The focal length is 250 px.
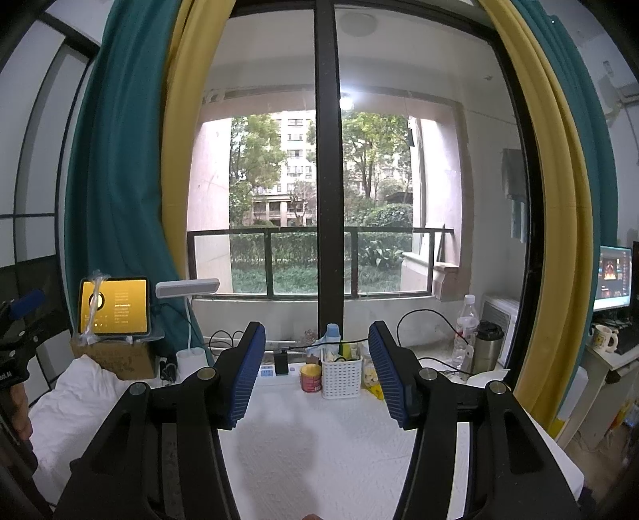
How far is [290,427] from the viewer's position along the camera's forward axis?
1.475 feet

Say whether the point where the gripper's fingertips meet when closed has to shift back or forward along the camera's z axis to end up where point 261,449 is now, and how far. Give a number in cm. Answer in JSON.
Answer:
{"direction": "forward", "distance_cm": 24.5}

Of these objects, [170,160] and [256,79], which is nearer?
[170,160]

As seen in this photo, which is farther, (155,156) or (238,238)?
(238,238)

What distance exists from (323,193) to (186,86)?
499 millimetres

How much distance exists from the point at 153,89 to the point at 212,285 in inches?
21.84

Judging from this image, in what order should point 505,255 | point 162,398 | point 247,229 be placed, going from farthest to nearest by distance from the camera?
1. point 505,255
2. point 247,229
3. point 162,398

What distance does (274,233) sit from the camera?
0.71 meters

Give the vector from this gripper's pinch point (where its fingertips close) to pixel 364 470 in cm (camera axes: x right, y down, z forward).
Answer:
(8.6, 34.2, 19.0)

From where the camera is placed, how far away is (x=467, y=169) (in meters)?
0.74

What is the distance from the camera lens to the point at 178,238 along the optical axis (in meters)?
0.58

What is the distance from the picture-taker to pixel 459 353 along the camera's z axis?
585 millimetres

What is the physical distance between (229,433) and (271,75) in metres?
0.98

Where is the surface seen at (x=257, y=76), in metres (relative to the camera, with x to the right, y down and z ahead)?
(-0.185, -0.585, 0.604)

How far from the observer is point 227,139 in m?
0.64

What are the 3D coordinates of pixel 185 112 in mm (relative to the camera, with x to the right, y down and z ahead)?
(-344, -391, 491)

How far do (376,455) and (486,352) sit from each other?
1.150 ft

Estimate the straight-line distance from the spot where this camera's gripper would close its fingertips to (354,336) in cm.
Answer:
69.8

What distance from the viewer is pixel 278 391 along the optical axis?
0.58 m

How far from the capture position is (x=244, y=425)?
444mm

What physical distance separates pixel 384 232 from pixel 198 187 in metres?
0.60

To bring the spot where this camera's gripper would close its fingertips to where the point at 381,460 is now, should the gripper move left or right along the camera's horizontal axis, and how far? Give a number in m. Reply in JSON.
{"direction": "right", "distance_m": 0.122}

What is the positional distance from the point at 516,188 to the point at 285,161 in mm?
895

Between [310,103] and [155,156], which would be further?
[310,103]

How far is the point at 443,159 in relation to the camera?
743mm

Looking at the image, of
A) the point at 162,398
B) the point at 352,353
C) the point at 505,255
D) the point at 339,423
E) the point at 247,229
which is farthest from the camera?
the point at 505,255

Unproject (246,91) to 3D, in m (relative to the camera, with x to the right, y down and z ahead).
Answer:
(-0.216, -0.528, 0.609)
